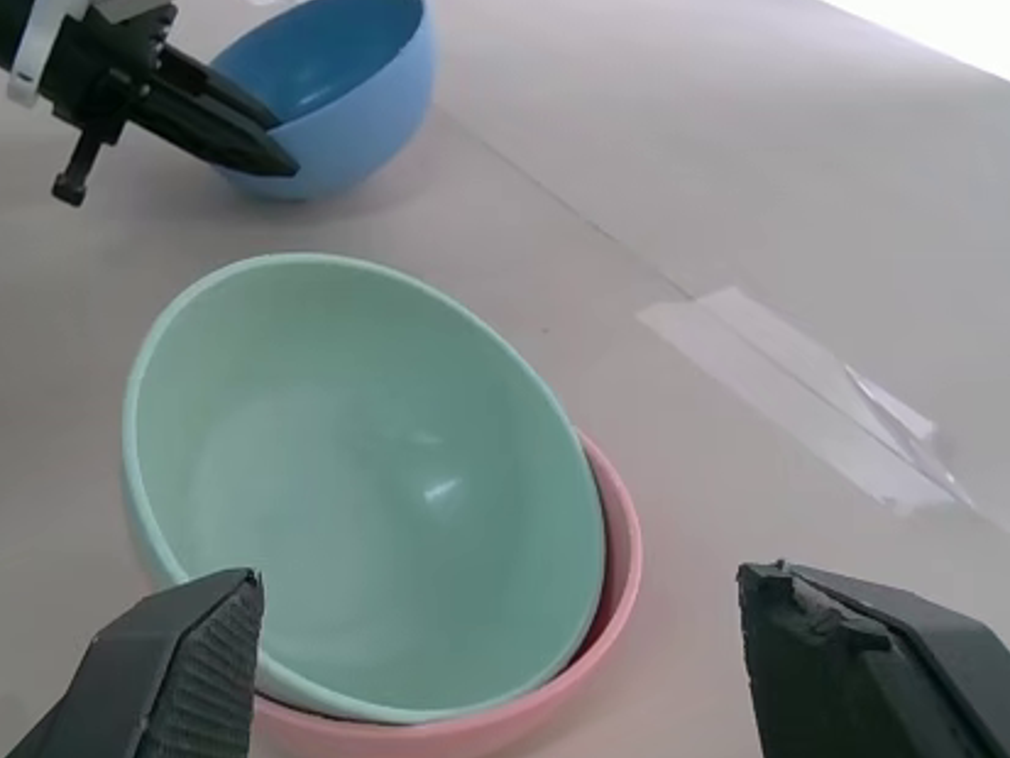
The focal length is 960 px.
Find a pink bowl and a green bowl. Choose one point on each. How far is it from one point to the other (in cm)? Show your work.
Pink bowl: pixel (363, 749), depth ≈ 23.1 cm
Green bowl: pixel (336, 434), depth ≈ 28.7 cm
Offset in the image plane ≈ 8.0 cm
Depth offset = 28.7 - 23.1 = 5.6 cm
Distance = √(offset in the image plane² + depth offset²) = √(8.0² + 5.6²) = 9.8 cm
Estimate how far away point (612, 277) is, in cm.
45.4
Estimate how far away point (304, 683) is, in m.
0.221
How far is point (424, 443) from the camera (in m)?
0.290
